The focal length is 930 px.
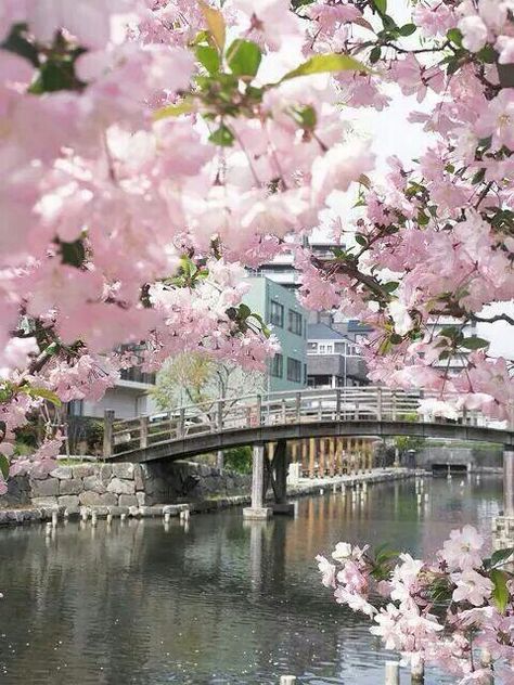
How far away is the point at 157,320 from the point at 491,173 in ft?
3.74

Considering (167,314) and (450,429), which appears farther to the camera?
(450,429)

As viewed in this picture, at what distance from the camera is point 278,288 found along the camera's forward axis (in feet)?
124

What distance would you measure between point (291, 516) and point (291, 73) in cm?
2249

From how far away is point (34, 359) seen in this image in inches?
144

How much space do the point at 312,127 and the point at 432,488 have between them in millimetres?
42171

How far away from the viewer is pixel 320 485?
3425 centimetres

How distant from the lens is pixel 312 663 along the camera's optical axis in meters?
8.44

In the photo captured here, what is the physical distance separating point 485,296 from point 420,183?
1.32 meters

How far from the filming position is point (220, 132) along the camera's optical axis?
114 cm

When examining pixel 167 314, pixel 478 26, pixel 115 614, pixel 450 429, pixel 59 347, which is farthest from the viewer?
pixel 450 429

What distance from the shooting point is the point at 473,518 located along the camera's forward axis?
2481 cm

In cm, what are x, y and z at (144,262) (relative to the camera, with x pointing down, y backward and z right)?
(-10, -114, -14)

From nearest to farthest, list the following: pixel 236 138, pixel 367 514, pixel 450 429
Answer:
pixel 236 138 < pixel 450 429 < pixel 367 514

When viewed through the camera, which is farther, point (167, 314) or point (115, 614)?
point (115, 614)

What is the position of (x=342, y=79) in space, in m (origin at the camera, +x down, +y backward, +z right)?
(-0.81, -2.87, 0.26)

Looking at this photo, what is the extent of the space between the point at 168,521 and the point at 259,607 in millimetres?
9592

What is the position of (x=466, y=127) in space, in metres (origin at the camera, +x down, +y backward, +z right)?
(-0.51, -2.20, 0.50)

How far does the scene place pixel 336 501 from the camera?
2983 centimetres

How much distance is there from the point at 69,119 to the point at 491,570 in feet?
6.90

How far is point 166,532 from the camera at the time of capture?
1850cm

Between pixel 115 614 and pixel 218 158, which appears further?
pixel 115 614

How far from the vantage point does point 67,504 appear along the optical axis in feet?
68.0
